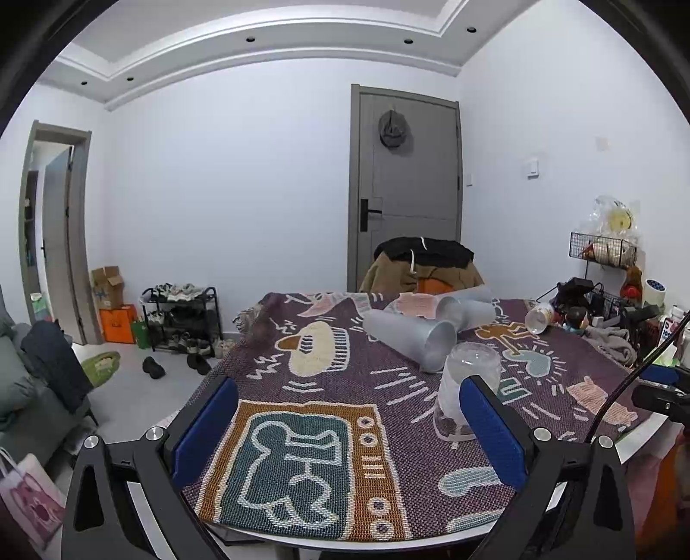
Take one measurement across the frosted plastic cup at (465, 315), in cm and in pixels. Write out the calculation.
Real size ≈ 6.6 cm
Edges: (463, 330), (468, 299)
Apparent size = √((468 - 463)² + (330 - 299)²) = 31 px
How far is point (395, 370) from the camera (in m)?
0.412
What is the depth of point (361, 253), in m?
1.907
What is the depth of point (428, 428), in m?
0.280
